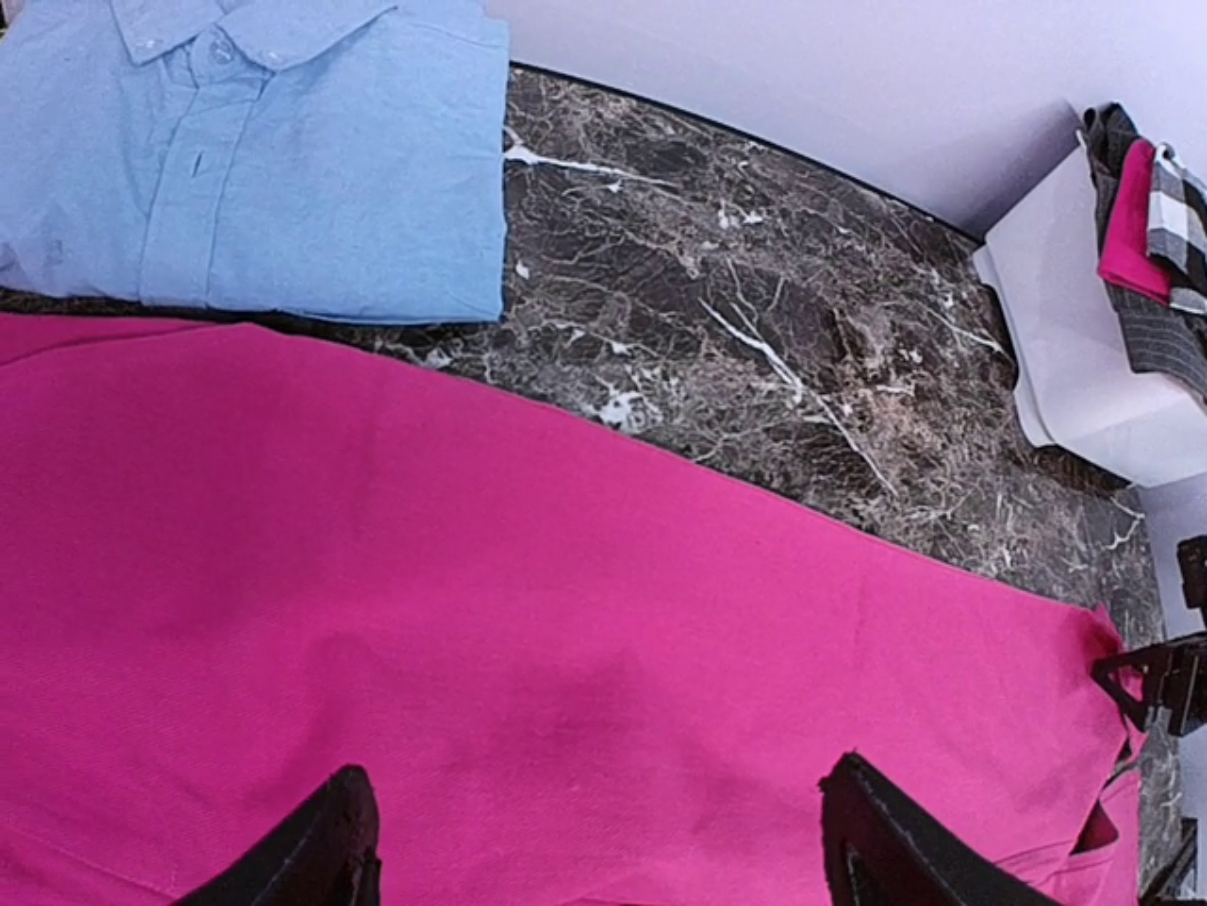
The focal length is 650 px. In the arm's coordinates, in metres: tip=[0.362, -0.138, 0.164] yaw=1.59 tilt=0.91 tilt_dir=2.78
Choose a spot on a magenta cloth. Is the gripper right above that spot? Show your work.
Magenta cloth: pixel (295, 557)
Going straight down, the gripper lands at: (435, 752)
Gap right in the picture ≈ -0.054 m
Gap up in the picture ≈ 0.065 m
Picture right, in the arm's axes = (cos(yaw), sin(yaw)) = (cos(1.59), sin(1.59)) = (-0.019, 1.000)
Picture up, in the arm's axes = (-sin(yaw), cos(yaw)) = (-1.000, -0.019)
Move = gap right × picture right + gap up × picture up = -0.054 × (-0.019, 1.000) + 0.065 × (-1.000, -0.019) = (-0.064, -0.055) m
New position = tip + move = (0.362, -0.138) + (-0.064, -0.055) = (0.298, -0.193) m
Length of the move = √((-0.064)² + (-0.055)²) = 0.084 m
Lined up (within 0.02 m)? 0.084 ≥ 0.02, so no
